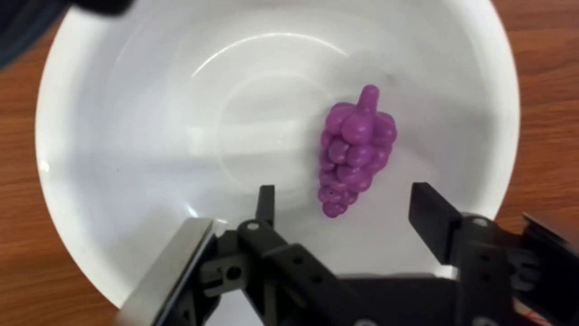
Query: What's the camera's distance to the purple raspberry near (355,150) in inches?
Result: Around 7.2 in.
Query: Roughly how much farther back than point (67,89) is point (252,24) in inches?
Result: Around 1.6 in.
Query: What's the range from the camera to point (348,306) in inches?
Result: Around 2.9 in.
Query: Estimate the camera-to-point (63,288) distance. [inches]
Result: Around 9.6 in.
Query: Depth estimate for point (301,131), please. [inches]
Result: Around 8.5 in.
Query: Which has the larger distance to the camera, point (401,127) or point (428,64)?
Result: Point (401,127).
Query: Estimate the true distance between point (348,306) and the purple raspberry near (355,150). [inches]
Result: Around 4.6 in.
